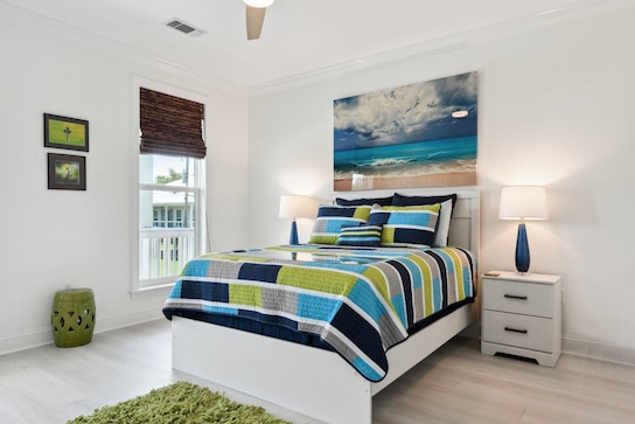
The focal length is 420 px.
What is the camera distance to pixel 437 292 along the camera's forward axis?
267 cm

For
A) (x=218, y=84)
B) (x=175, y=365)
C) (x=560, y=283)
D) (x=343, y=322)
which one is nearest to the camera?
(x=343, y=322)

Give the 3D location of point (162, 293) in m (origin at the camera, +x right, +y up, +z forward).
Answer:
(-1.54, -0.82, 4.15)

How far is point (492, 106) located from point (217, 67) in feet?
8.92

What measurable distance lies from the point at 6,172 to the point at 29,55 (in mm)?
924

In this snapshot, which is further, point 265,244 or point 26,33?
point 265,244

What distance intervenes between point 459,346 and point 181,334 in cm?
210

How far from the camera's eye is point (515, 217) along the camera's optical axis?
10.1ft

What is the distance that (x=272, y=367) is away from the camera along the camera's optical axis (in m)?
2.23

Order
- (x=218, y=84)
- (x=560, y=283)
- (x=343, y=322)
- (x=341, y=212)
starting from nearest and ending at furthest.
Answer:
(x=343, y=322)
(x=560, y=283)
(x=341, y=212)
(x=218, y=84)

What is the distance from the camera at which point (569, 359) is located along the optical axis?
119 inches

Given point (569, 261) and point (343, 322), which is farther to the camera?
point (569, 261)

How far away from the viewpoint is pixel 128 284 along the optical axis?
12.7ft

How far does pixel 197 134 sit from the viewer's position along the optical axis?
4562mm

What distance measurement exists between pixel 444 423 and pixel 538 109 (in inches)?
99.0

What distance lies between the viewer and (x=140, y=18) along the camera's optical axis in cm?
332

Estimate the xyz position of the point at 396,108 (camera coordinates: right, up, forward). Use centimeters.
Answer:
(74, 98, 405)

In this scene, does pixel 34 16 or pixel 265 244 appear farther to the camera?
pixel 265 244

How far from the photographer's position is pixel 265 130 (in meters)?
5.07

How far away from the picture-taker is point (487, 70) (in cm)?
360

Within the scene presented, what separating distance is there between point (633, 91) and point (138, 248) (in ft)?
13.7

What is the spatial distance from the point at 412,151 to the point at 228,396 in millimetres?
2666

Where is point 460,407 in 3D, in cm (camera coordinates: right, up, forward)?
(75, -103, 222)
